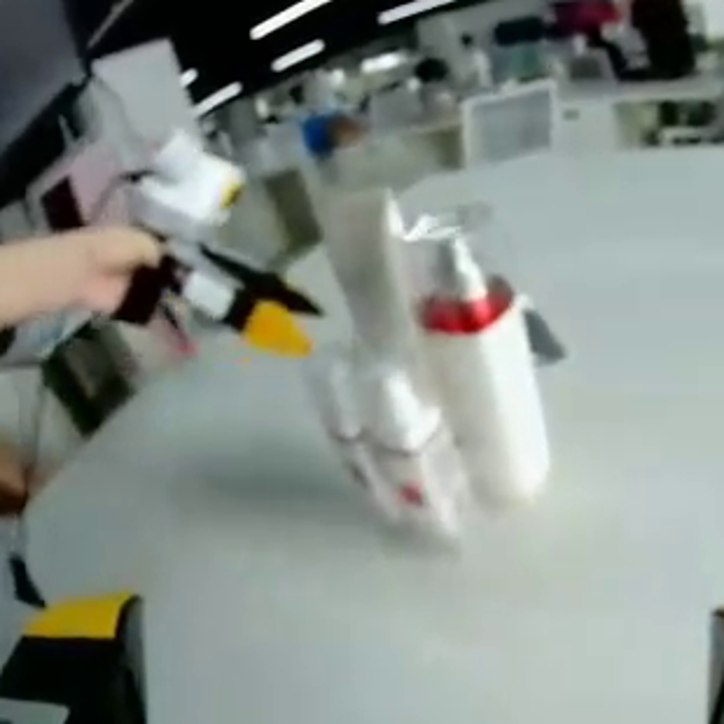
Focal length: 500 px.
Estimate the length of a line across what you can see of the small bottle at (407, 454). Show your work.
Real size: about 3.9 cm
Endpoints: (377, 465), (452, 439)
Size in the image = sqrt((452 - 377)^2 + (465 - 439)^2) = 79 px
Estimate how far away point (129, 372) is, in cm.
178.3
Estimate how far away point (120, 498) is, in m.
0.404
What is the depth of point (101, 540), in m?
0.357
